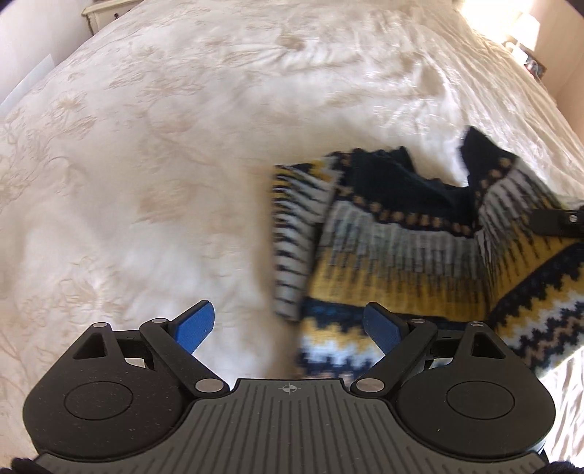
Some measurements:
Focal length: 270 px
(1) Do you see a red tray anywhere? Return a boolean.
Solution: false
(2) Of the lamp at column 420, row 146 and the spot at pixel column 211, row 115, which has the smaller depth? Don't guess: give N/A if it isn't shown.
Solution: N/A
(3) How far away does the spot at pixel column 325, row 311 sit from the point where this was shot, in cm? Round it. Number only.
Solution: 20
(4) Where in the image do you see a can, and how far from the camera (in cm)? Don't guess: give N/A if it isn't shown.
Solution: N/A
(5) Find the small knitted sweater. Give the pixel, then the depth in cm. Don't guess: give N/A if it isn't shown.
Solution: column 394, row 255, 22 centimetres
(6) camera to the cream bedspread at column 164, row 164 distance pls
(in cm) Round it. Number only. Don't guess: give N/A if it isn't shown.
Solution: 24
